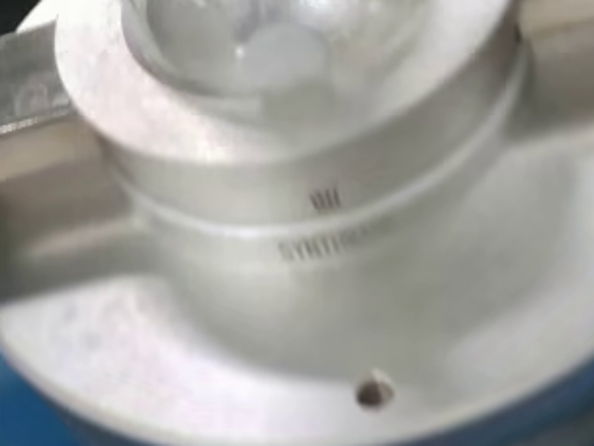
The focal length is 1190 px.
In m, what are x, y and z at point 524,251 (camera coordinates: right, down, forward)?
(0.035, 0.004, 0.186)

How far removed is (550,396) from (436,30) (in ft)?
0.185

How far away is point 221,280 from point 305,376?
0.024m

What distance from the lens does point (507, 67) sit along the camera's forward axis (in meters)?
0.190

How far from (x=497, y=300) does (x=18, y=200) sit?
87 mm

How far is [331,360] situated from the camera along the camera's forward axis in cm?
18.4

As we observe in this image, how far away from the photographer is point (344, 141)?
17.6 centimetres

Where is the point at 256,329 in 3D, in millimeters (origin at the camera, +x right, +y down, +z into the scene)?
(-6, 17, 190)

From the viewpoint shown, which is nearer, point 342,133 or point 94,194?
point 342,133

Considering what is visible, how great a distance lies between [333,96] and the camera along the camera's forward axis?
0.584 ft

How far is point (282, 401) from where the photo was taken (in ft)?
0.596

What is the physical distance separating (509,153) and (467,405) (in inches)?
1.72

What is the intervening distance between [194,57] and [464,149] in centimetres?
4.4

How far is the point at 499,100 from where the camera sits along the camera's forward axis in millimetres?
191

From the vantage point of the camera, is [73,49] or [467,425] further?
[73,49]

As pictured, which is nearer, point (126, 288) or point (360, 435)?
point (360, 435)

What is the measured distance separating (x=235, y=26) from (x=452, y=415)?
0.066 meters

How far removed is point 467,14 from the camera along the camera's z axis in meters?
0.181

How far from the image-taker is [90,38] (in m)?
0.200

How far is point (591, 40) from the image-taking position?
8.04 inches

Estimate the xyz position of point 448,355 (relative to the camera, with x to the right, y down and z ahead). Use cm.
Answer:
(2.2, 2.0, 18.0)
